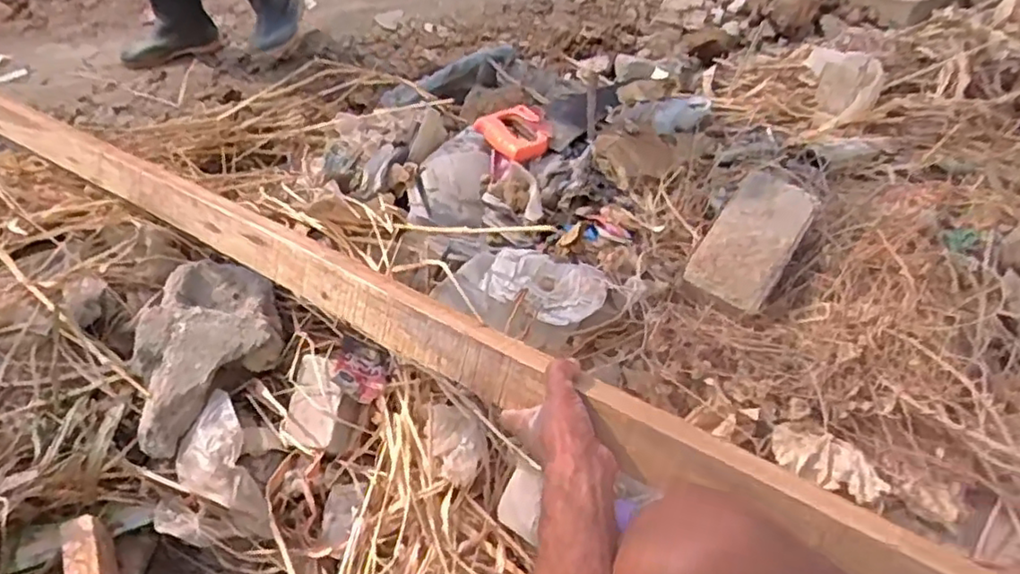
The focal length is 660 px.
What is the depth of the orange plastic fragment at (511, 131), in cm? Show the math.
Opposite edges: (487, 144), (547, 124)
Real size ≈ 10.2 cm
Apparent size = √((547 - 487)² + (144 - 124)²) = 63 px
Depth = focal length · real size / apparent size = 660 · 10.2 / 63 = 106.9 cm
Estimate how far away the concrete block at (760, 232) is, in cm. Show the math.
Opposite edges: (788, 176), (707, 300)
Real size ≈ 20.7 cm
Apparent size = √((788 - 707)² + (300 - 176)²) = 148 px
Depth = focal length · real size / apparent size = 660 · 20.7 / 148 = 92.3 cm
